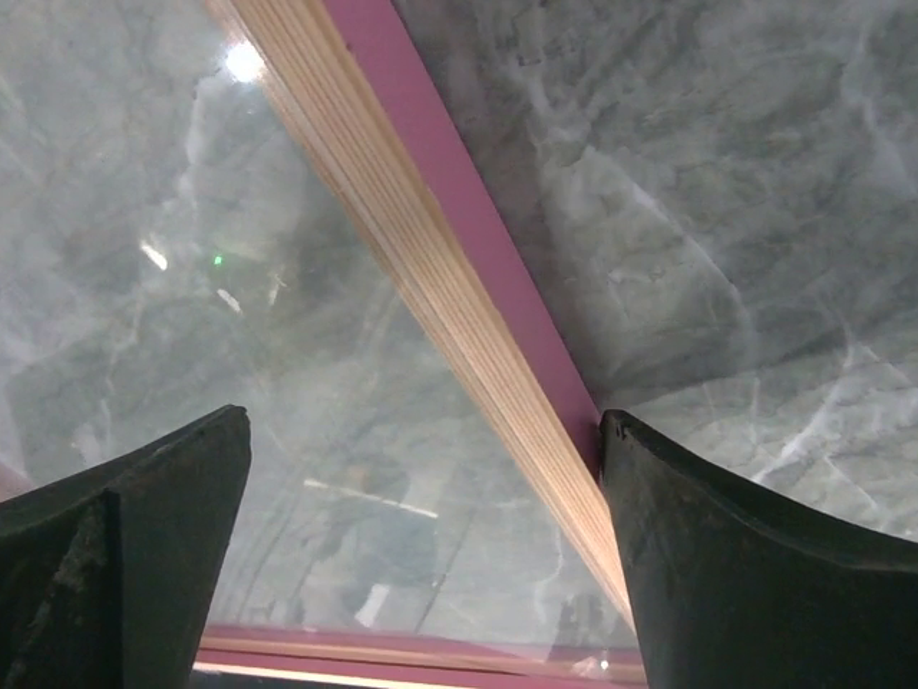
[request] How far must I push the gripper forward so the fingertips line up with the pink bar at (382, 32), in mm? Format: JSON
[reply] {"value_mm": 15}
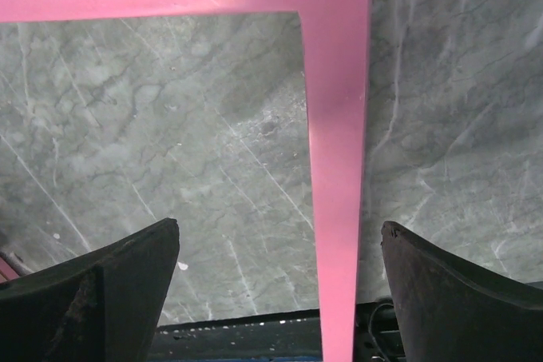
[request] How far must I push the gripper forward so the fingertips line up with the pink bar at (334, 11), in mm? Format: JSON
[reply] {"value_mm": 45}
